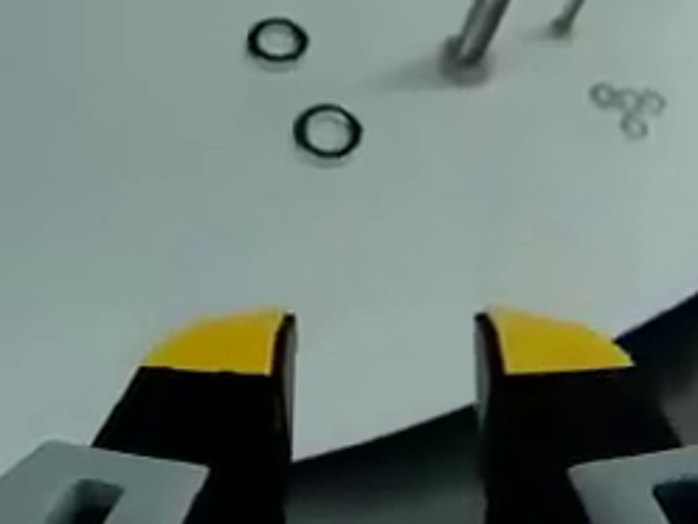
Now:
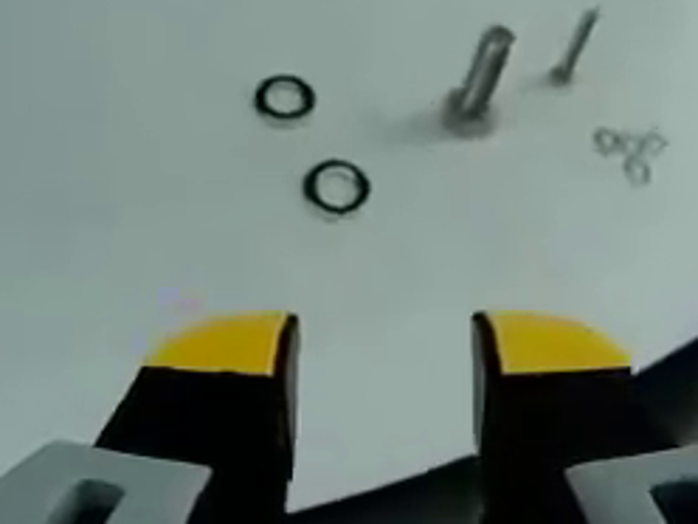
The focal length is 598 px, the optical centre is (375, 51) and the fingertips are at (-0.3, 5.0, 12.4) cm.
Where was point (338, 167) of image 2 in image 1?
[329, 111]
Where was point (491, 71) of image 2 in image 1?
[489, 19]
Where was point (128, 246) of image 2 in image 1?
[112, 193]
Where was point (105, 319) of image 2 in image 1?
[89, 270]
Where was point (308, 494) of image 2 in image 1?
[302, 447]
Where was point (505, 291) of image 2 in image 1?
[497, 249]
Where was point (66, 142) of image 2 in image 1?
[53, 88]
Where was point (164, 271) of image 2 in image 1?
[149, 219]
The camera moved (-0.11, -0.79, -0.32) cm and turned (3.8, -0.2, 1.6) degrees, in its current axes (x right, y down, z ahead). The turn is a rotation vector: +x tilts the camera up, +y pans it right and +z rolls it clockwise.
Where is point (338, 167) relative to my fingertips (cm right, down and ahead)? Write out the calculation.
In image 1: (329, 111)
Lens distortion: too large to triangulate
Depth by eye ~ 32.0 cm
Right of the camera = (x - centre x) * depth / focal length = (338 - 375) * 32.0 / 598 = -2.0 cm
Down from the camera = (y - centre y) * depth / focal length = (167 - 51) * 32.0 / 598 = 6.2 cm
From the fingertips = (right, down, depth) - fingertips = (-2.0, 6.2, 32.0) - (-0.3, 5.0, 12.4) = (-1.7, 1.2, 19.6) cm
Between the fingers? no
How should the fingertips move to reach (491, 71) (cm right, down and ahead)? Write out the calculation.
In image 1: (489, 19)
Lens distortion: too large to triangulate
Depth by eye ~ 32.4 cm
Right of the camera = (x - centre x) * depth / focal length = (491 - 375) * 32.4 / 598 = 6.3 cm
Down from the camera = (y - centre y) * depth / focal length = (71 - 51) * 32.4 / 598 = 1.1 cm
From the fingertips = (right, down, depth) - fingertips = (6.3, 1.1, 32.4) - (-0.3, 5.0, 12.4) = (6.6, -3.9, 20.0) cm
Between the fingers? no
